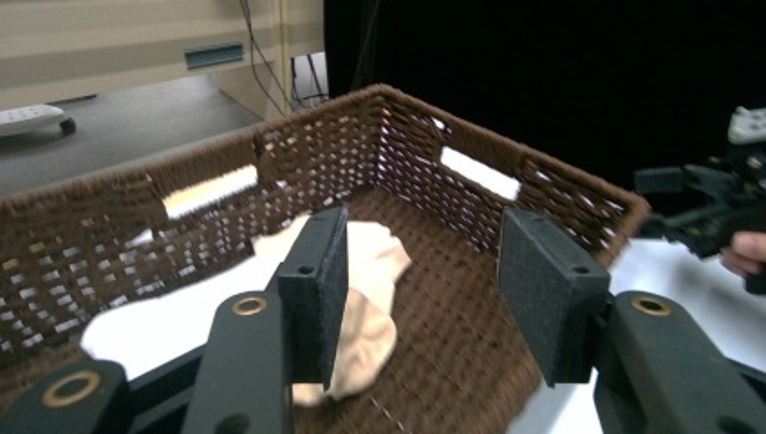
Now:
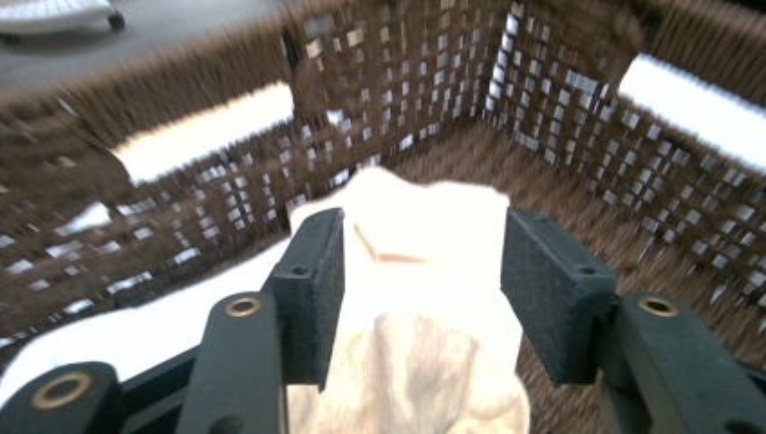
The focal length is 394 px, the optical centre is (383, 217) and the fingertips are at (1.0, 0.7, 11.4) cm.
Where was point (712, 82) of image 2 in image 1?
[474, 158]
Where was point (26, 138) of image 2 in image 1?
[125, 192]
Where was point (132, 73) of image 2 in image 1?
[180, 159]
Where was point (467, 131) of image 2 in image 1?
[367, 193]
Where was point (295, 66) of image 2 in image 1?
[259, 155]
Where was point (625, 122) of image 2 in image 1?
[447, 181]
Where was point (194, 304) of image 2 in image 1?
[196, 295]
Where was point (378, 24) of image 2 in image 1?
[304, 133]
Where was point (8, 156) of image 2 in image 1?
[116, 200]
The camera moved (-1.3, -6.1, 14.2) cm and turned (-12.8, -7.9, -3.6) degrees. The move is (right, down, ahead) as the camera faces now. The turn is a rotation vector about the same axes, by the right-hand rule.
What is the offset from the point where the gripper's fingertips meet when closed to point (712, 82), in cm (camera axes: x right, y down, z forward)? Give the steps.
In image 1: (474, 158)
Lens distortion: small
With the camera's turn undone = (474, 158) rotated by (12.8, 7.9, 3.6) degrees = (548, 67)
Parallax in x = 548 − 712 = -164 px
Pixels from centre = 548 − 383 = 165 px
Depth = (focal length × move right − pixels from centre × move ahead) ÷ parallax = (394 × (-1.3) − 165 × 14.2) ÷ (-164) = (-512.2 − 2343) ÷ (-164) = -2855.2 ÷ (-164) = 17.4 cm
Right of the camera ≈ 14.7 cm
Down from the camera ≈ -6.0 cm
Offset = (right, down, depth) − fingertips = (14.7, -6.0, 17.4) − (1.0, 0.7, 11.4) = (13.7, -6.7, 6.0) cm
Is that point where the fingertips would close? no
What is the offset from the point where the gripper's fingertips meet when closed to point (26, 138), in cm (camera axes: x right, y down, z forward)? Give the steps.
In image 1: (125, 192)
Lens distortion: small
With the camera's turn undone = (125, 192) rotated by (12.8, 7.9, 3.6) degrees = (192, 92)
Parallax in x = 192 − 26 = 166 px
Pixels from centre = 192 − 383 = -191 px
Depth = (focal length × move right − pixels from centre × move ahead) ÷ parallax = (394 × (-1.3) − (-191) × 14.2) ÷ 166 = (-512.2 − (-2712.2)) ÷ 166 = 2200 ÷ 166 = 13.3 cm
Right of the camera ≈ -12.2 cm
Down from the camera ≈ -2.7 cm
Offset = (right, down, depth) − fingertips = (-12.2, -2.7, 13.3) − (1.0, 0.7, 11.4) = (-13.2, -3.4, 1.9) cm
Is that point where the fingertips would close? no
